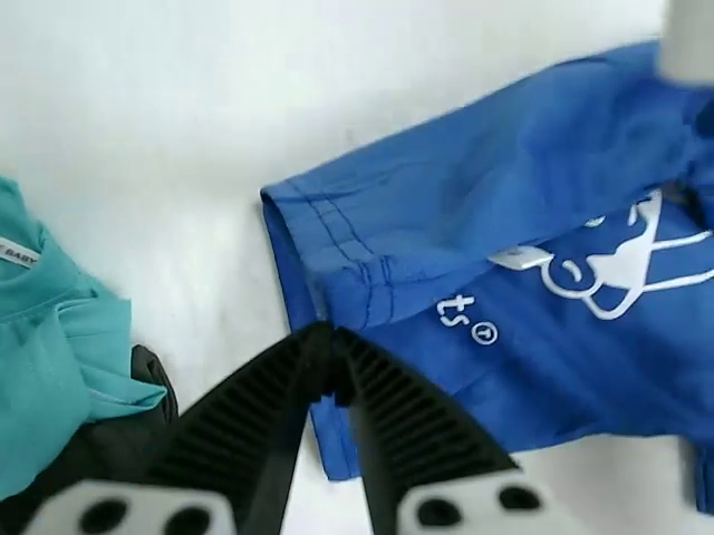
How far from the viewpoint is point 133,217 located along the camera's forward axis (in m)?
0.265

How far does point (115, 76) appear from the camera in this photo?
0.849 ft

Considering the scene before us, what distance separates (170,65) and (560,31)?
19.6cm

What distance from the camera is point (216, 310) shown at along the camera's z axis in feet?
0.880

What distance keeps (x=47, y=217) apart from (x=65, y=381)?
0.331 feet

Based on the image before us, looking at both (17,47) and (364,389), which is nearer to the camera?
(364,389)

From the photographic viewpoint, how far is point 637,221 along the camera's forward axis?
25.1 cm

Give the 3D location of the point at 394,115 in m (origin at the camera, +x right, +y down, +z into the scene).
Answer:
(0.019, -0.077, 0.255)

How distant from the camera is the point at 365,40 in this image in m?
0.253

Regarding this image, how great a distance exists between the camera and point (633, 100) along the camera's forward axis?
0.762 feet

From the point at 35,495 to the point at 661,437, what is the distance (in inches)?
12.30

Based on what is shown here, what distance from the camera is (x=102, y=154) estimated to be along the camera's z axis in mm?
263

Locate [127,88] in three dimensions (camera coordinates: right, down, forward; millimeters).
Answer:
(-117, -92, 259)

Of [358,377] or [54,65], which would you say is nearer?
[358,377]

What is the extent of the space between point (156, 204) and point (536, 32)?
0.691 ft

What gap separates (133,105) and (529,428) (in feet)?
0.860

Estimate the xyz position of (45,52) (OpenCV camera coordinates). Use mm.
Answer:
(-160, -111, 259)

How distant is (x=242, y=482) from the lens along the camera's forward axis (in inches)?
3.26

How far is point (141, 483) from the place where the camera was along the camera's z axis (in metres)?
0.081

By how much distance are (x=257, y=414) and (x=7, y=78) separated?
0.863ft

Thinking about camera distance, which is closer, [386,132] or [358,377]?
[358,377]
